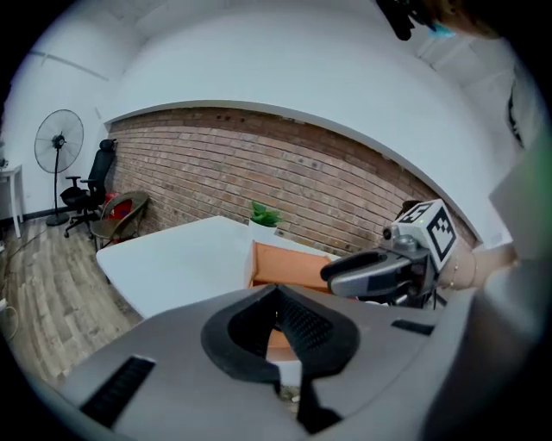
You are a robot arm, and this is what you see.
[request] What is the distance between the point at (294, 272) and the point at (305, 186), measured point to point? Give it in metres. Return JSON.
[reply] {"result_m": 0.607}
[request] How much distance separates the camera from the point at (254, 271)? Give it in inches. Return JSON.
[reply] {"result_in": 8.8}
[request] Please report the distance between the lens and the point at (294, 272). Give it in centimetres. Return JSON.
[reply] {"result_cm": 27.8}
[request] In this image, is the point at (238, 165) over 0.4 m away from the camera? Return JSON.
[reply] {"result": true}
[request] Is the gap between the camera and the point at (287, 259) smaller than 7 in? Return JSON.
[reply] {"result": false}
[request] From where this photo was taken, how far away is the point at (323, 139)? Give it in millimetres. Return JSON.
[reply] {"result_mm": 712}
